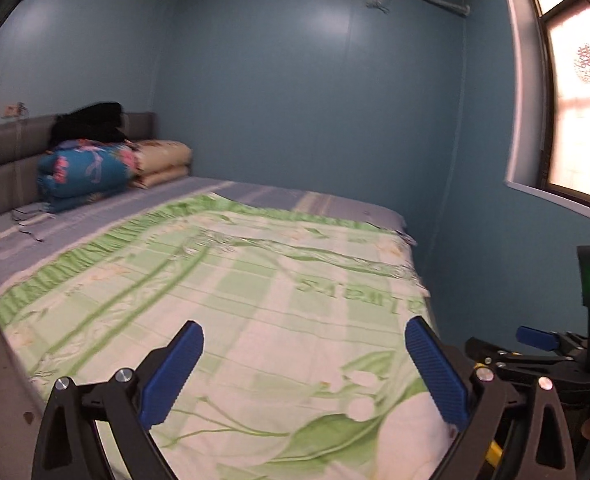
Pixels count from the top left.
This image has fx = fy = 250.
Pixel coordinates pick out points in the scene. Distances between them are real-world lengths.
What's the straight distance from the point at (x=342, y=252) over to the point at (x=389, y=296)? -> Approximately 26 cm
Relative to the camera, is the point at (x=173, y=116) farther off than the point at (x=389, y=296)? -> Yes
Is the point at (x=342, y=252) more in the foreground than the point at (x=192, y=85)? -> Yes
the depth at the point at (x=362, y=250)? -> Approximately 86 cm
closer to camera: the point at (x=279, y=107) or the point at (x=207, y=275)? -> The point at (x=207, y=275)
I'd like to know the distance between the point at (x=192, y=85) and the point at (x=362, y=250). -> Approximately 209 cm
